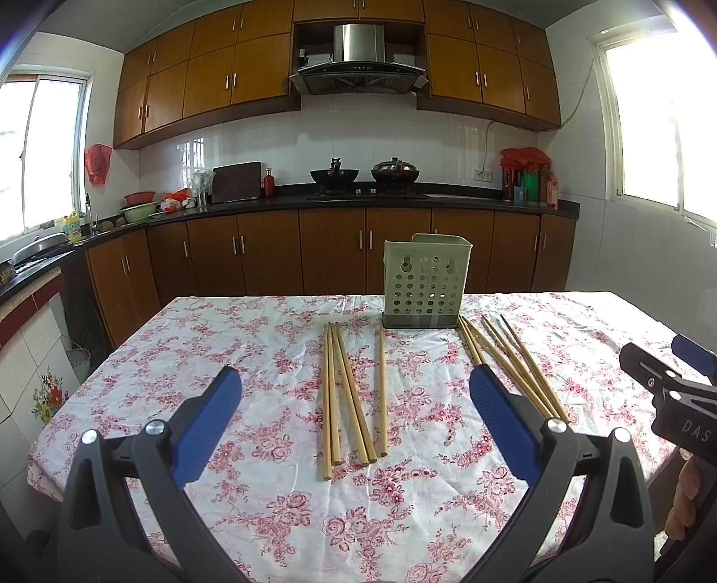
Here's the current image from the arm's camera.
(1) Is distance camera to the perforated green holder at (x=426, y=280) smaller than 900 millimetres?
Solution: yes
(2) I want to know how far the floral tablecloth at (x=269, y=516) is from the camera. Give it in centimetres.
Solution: ~15.7 centimetres
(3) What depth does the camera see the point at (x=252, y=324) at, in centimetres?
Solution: ~45.4 centimetres
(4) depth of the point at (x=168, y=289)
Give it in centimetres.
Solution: ~163.6 centimetres
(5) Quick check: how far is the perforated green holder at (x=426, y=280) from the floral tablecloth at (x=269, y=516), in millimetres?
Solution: ~365 millimetres
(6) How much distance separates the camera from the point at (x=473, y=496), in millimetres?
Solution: ~170 millimetres
